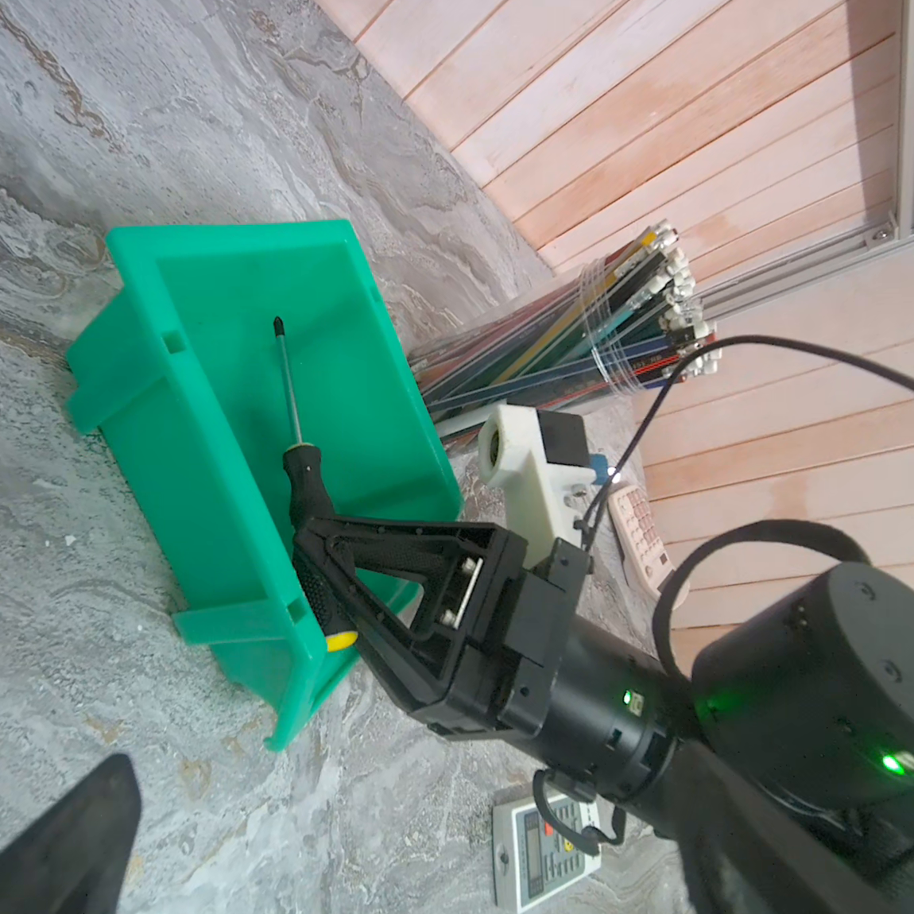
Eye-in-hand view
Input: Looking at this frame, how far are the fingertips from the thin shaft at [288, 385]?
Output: It's 20.1 cm.
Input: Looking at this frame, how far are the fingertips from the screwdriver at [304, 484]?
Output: It's 14.0 cm.
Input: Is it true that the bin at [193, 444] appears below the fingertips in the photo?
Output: No.
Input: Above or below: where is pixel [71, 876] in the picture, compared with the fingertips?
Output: In the picture, pixel [71, 876] is below the fingertips.
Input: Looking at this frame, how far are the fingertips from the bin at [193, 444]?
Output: It's 12.5 cm.
